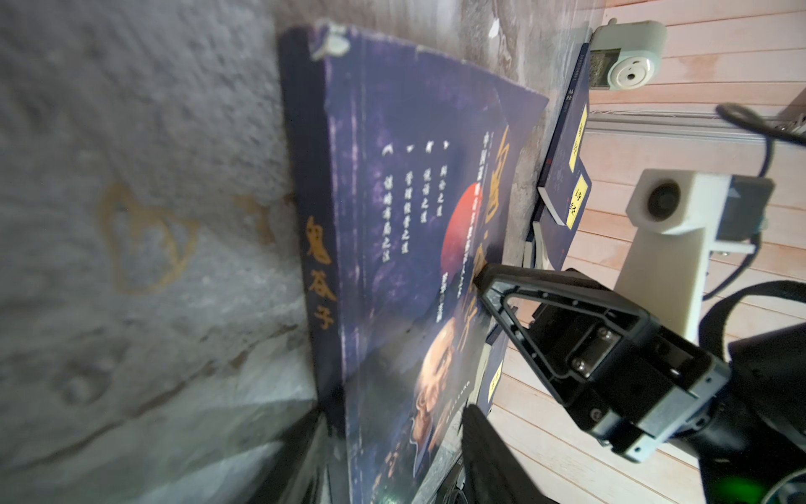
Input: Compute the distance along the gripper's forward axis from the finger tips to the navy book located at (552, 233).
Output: about 0.331 m
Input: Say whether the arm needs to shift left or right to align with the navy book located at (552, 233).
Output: right
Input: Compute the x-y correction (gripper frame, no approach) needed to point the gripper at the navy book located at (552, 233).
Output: 0.236 m right; 0.073 m down
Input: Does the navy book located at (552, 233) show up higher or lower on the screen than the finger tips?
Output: higher
